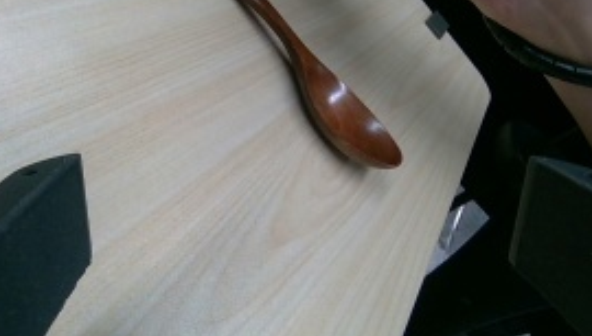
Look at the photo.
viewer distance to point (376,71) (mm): 311
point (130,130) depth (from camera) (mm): 159
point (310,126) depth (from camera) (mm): 232
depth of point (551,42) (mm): 275
